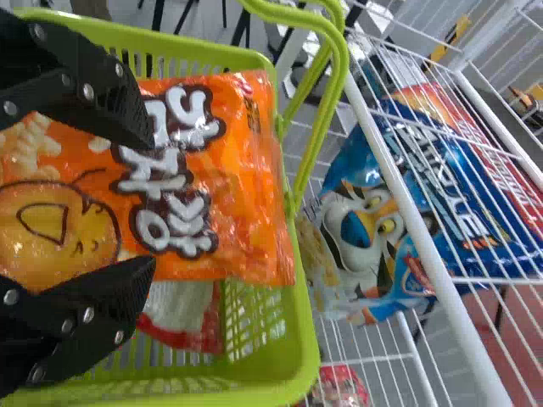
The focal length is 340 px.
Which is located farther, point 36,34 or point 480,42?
point 480,42

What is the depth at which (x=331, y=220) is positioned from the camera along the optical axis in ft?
1.526

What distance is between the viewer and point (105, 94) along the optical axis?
0.407ft

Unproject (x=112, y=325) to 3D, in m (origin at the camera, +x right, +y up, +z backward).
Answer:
(-0.062, -0.047, -0.126)

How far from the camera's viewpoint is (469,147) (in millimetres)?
403

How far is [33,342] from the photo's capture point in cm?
10.2

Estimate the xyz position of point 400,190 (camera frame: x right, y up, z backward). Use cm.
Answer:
(9.0, 0.8, -23.9)

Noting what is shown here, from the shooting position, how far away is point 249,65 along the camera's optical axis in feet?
1.039

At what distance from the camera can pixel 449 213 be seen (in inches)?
14.54

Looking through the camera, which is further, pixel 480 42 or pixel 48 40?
pixel 480 42

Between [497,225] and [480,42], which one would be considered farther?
[480,42]

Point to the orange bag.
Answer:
[242,186]

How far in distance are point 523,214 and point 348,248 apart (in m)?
0.198

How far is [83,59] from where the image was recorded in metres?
0.111

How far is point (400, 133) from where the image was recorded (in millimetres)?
420

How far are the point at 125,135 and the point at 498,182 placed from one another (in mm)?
399

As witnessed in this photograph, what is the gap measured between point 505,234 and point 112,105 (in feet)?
1.282
